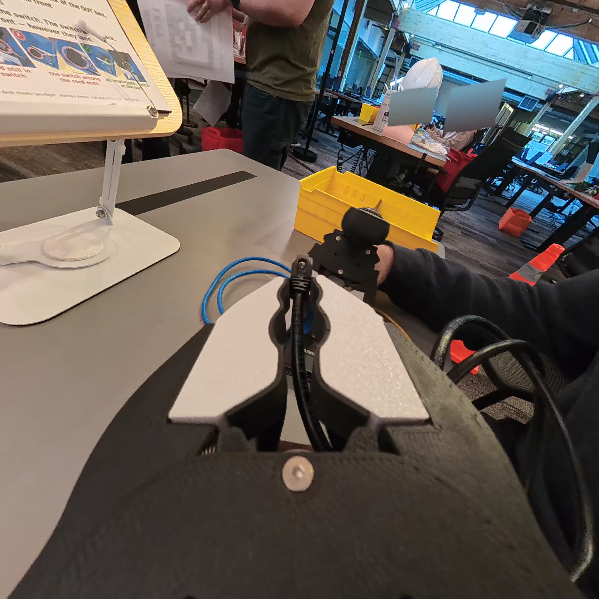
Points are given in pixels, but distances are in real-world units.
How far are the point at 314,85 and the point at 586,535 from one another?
1358 mm

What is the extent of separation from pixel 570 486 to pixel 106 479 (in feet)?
1.13

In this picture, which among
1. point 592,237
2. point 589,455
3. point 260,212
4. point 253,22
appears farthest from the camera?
point 592,237

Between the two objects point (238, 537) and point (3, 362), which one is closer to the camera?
point (238, 537)

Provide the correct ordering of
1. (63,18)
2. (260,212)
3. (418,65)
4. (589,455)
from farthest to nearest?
1. (418,65)
2. (260,212)
3. (63,18)
4. (589,455)

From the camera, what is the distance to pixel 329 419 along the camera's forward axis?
0.07m

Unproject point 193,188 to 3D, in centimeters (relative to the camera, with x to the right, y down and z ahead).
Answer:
(-23.9, -25.0, 56.6)

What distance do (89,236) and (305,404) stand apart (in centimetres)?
41.5

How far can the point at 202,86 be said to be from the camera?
14.931 feet

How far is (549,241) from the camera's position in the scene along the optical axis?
134.26 inches

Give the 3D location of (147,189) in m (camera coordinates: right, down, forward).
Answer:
(-0.308, -0.222, 0.509)

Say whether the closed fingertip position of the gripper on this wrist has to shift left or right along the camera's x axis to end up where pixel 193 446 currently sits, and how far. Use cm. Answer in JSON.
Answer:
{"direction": "left", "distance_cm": 2.4}

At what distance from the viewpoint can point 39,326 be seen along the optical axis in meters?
0.26

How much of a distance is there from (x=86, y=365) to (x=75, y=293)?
102 millimetres

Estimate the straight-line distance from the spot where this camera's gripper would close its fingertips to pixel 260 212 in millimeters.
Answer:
472

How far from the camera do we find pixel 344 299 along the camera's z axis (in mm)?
107

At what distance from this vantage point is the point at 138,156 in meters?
2.23

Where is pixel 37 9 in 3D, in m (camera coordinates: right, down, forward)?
(-0.242, -0.268, 0.232)

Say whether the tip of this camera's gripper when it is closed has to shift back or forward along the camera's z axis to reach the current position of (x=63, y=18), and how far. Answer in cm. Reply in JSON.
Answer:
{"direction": "forward", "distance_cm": 10.5}

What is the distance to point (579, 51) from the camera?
4.84 metres

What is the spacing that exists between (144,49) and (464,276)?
53.1 centimetres

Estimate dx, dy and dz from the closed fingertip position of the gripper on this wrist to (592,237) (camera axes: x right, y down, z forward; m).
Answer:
(2.303, -0.479, 1.832)

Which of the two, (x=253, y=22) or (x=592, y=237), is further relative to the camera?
(x=592, y=237)

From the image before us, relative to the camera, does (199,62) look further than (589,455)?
Yes

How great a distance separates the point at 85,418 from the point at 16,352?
0.10 meters

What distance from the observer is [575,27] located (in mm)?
4550

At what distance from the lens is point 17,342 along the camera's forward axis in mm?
242
